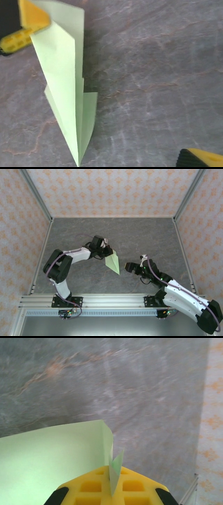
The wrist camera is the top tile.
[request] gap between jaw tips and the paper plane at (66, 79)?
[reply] 4.9 inches
